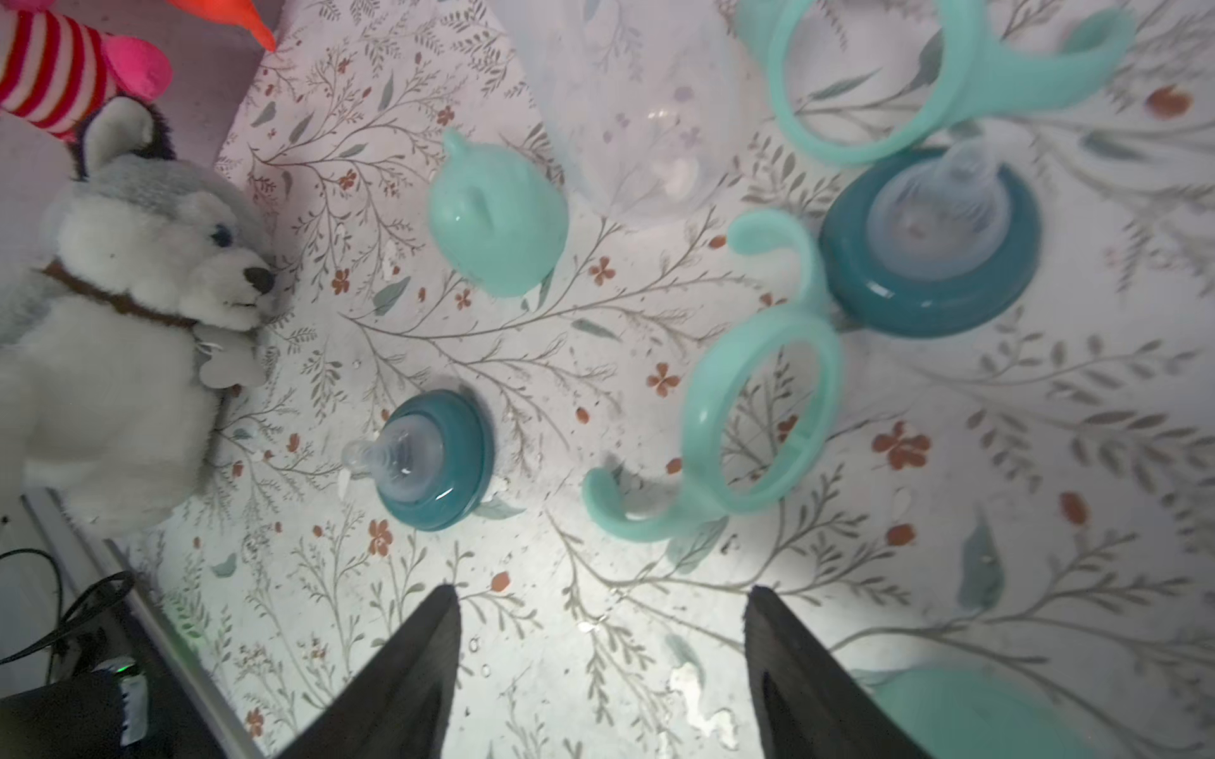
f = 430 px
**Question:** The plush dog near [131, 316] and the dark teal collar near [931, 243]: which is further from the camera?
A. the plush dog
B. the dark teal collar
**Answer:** A. the plush dog

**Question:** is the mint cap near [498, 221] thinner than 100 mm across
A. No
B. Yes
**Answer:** B. Yes

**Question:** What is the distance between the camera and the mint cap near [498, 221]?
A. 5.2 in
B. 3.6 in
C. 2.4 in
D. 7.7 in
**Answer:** D. 7.7 in

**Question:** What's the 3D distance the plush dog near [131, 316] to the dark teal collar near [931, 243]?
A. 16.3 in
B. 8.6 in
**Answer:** A. 16.3 in

